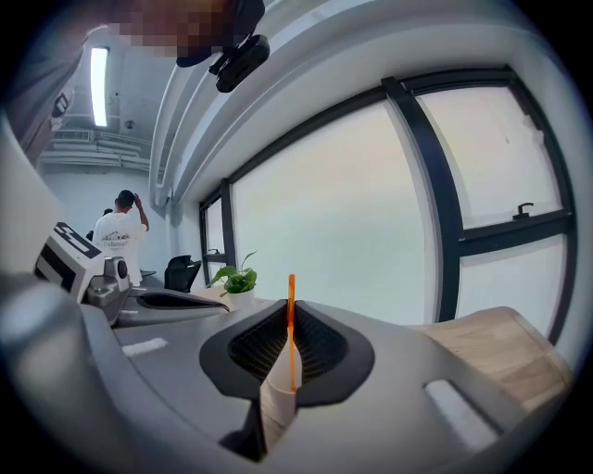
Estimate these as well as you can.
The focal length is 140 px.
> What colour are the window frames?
Black
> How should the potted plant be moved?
Hold the pot, keep it upright
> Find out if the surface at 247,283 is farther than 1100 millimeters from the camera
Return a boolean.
False
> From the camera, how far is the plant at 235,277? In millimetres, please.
487
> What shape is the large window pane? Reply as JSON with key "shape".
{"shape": "rectangular"}
